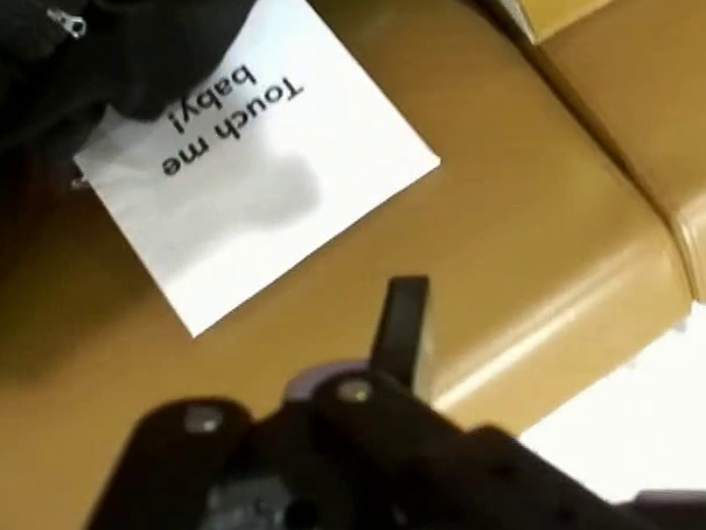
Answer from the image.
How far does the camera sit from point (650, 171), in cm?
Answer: about 65.1 centimeters
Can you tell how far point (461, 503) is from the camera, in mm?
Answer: about 87 millimeters
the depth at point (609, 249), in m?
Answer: about 0.643 meters
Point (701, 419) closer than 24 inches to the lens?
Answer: no
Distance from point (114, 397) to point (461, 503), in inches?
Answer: about 24.8 inches
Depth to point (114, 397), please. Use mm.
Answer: about 685 millimeters
